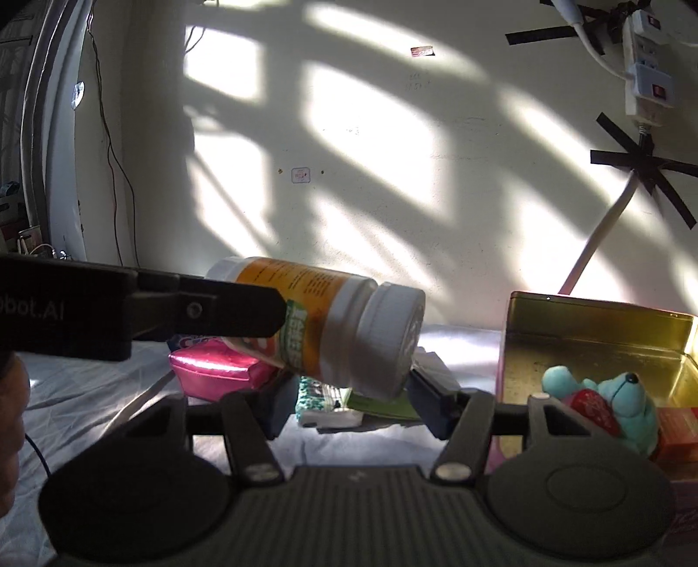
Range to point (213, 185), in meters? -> 0.546 m
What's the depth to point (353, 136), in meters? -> 0.418 m
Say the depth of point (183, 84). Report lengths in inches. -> 19.3 in
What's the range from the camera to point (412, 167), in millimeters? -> 404 mm
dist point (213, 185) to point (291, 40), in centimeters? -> 30.3 cm
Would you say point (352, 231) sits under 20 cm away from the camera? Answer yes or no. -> No
